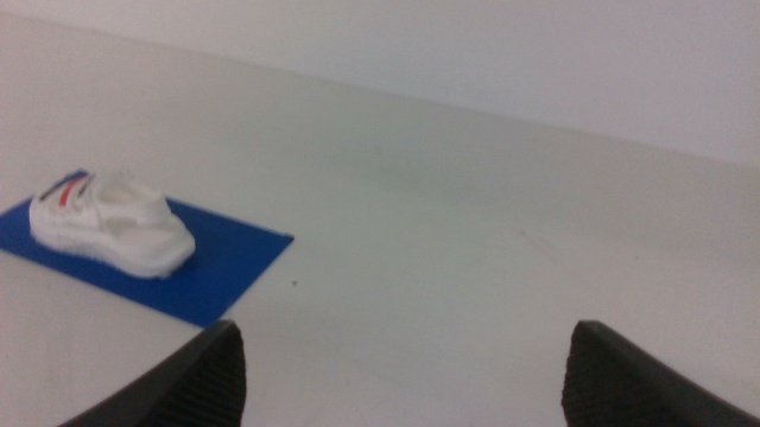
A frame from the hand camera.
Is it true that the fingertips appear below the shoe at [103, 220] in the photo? yes
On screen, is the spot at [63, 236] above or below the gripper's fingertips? above
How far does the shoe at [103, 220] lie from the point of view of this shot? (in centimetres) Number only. 34.0
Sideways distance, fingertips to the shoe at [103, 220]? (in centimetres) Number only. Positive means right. -18.1
